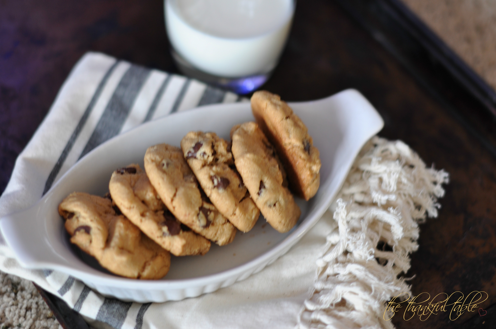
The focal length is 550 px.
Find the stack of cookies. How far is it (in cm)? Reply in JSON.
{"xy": [197, 192], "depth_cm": 29.0}
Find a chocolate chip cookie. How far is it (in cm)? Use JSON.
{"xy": [112, 238], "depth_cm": 27.9}
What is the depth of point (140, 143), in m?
0.33
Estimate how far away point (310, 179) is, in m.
0.32
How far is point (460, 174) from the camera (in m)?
0.39
